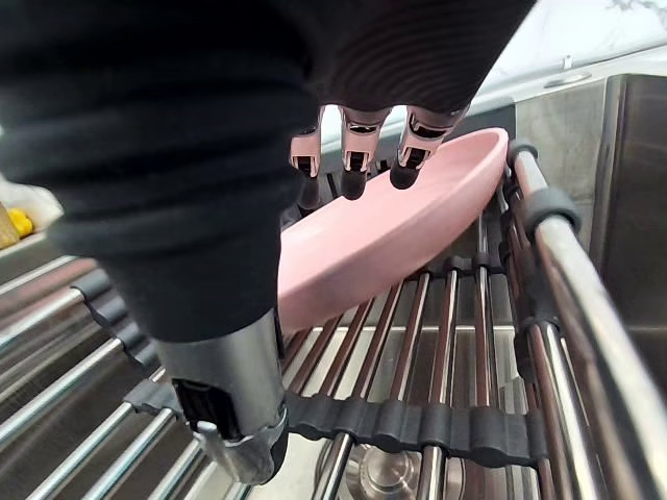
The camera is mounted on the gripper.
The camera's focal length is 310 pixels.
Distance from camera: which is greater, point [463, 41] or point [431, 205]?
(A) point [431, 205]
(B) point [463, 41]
(A) point [431, 205]
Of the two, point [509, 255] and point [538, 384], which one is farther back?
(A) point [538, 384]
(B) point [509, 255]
(B) point [509, 255]
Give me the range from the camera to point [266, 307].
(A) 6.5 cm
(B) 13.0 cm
(A) 6.5 cm
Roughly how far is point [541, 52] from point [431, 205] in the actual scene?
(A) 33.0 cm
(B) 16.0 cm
(A) 33.0 cm
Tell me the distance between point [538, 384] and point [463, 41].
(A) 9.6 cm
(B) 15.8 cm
(A) 9.6 cm
